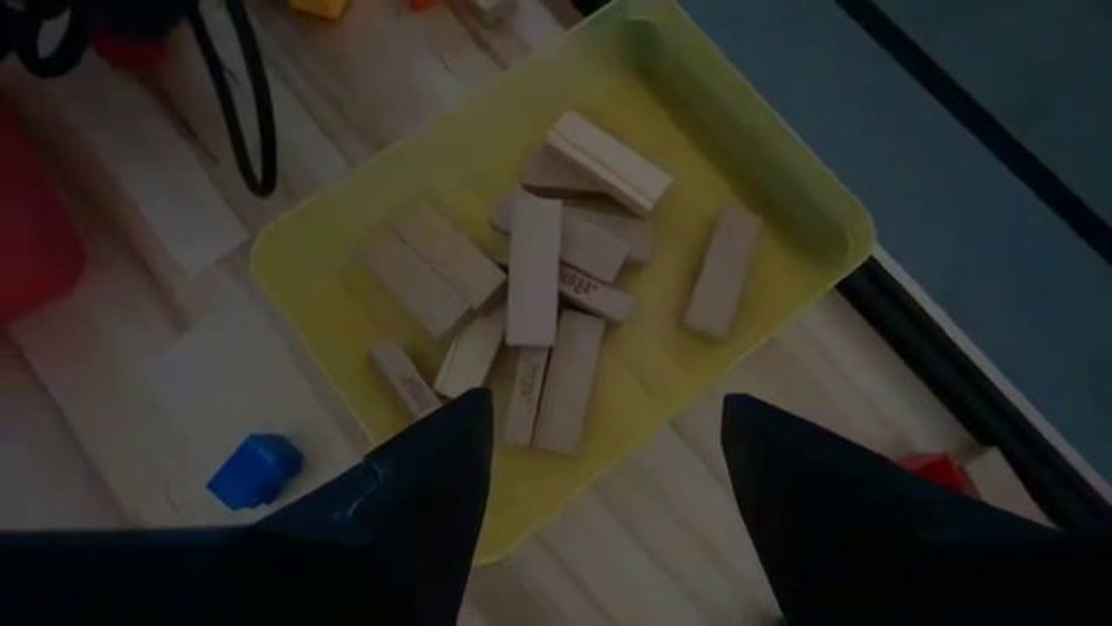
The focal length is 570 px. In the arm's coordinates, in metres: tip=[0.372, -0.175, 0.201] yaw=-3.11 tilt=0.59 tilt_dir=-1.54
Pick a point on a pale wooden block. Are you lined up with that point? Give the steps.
Pale wooden block: pixel (430, 235)
Where the gripper would land: (581, 433)
Error right in the picture ≈ -0.083 m
Error up in the picture ≈ 0.107 m
Picture right, in the arm's axes = (cos(yaw), sin(yaw)) = (cos(-3.11), sin(-3.11)) = (-1.000, -0.032)
Picture up, in the arm's axes = (-sin(yaw), cos(yaw)) = (0.032, -1.000)
Move = error right × picture right + error up × picture up = -0.083 × (-1.000, -0.032) + 0.107 × (0.032, -1.000) = (0.086, -0.104) m
Target = tip + move = (0.372, -0.175) + (0.086, -0.104) = (0.458, -0.279) m
Length of the move = √(0.086² + (-0.104)²) = 0.135 m
Lined up (within 0.02 m)? 0.135 ≥ 0.02, so no
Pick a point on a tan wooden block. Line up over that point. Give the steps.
Tan wooden block: pixel (414, 284)
Where the gripper would land: (581, 433)
Error right in the picture ≈ -0.089 m
Error up in the picture ≈ 0.078 m
Picture right, in the arm's axes = (cos(yaw), sin(yaw)) = (cos(-3.11), sin(-3.11)) = (-1.000, -0.032)
Picture up, in the arm's axes = (-sin(yaw), cos(yaw)) = (0.032, -1.000)
Move = error right × picture right + error up × picture up = -0.089 × (-1.000, -0.032) + 0.078 × (0.032, -1.000) = (0.091, -0.075) m
Target = tip + move = (0.372, -0.175) + (0.091, -0.075) = (0.463, -0.250) m
Length of the move = √(0.091² + (-0.075)²) = 0.118 m
Lined up already (within 0.02 m)? 0.118 ≥ 0.02, so no
